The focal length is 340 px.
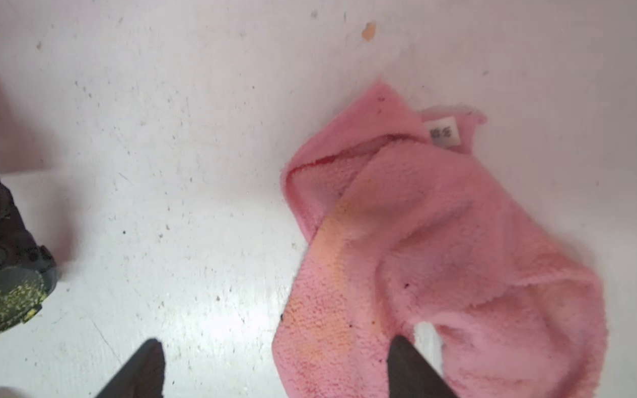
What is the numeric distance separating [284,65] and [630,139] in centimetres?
14.3

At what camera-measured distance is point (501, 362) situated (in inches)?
5.96

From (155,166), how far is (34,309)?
0.323 ft

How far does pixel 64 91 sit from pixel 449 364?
236 millimetres

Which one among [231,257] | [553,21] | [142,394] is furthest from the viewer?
[231,257]

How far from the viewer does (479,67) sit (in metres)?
0.149

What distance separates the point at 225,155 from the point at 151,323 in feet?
0.329

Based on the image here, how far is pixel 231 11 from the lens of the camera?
0.156 meters

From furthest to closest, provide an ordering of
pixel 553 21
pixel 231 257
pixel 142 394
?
pixel 231 257 → pixel 553 21 → pixel 142 394

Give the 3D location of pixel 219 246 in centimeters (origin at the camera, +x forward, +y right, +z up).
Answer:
(17.6, -5.3, -2.3)

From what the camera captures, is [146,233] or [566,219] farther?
[146,233]

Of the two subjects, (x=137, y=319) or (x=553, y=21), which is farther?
(x=137, y=319)

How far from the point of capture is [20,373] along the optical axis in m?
0.209

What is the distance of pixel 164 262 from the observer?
0.182 metres

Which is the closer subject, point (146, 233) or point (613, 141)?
point (613, 141)

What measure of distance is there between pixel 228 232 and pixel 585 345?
0.514 feet

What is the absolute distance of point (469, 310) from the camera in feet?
0.457

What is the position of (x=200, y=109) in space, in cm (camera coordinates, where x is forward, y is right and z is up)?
(16.5, -6.1, 4.3)

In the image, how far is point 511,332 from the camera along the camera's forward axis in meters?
0.143

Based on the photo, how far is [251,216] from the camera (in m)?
0.171

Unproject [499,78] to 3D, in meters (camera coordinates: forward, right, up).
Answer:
(0.149, 0.075, 0.048)

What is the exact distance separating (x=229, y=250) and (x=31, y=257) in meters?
0.098

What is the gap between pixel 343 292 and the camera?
15.3 cm
